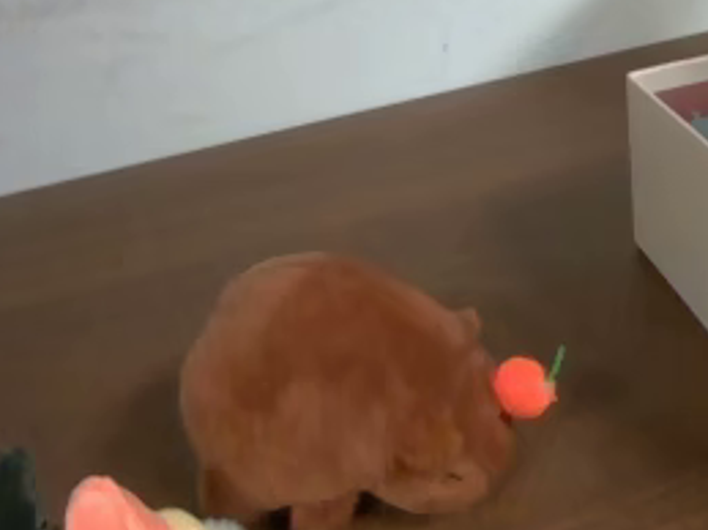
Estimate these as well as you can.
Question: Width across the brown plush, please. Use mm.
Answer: 105 millimeters

